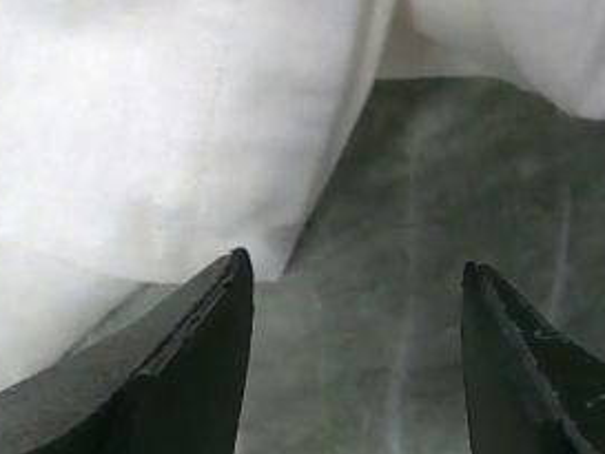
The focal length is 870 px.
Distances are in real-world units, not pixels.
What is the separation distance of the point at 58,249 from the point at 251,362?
2.05 inches

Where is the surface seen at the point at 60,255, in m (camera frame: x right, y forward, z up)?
(-0.043, 0.162, -0.005)

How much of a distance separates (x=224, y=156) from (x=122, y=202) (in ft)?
0.071

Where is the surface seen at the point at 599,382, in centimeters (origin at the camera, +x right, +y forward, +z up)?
(3.2, 9.1, -1.7)

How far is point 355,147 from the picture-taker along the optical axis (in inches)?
6.65

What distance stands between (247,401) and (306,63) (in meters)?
0.095

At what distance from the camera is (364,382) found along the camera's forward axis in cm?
18.8

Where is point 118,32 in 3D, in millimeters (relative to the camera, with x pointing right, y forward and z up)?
(-28, 133, 30)

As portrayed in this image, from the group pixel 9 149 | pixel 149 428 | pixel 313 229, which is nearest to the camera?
pixel 149 428

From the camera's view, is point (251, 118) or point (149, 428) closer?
point (149, 428)

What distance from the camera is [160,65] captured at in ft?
0.442

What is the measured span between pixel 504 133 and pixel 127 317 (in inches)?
3.42

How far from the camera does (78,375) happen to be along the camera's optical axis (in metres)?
0.097

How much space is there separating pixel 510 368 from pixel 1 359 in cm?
12.0

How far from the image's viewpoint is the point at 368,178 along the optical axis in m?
0.171

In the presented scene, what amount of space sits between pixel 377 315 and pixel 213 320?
6.7 cm

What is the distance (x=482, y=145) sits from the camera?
163 mm

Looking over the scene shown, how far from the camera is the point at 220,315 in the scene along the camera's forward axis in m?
0.126

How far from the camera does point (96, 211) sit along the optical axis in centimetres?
15.4

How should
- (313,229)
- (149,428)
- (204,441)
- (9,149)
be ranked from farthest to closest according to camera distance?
(313,229)
(9,149)
(204,441)
(149,428)

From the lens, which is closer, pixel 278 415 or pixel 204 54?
pixel 204 54

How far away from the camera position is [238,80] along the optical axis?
131mm

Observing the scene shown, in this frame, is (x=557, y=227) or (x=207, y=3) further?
(x=557, y=227)
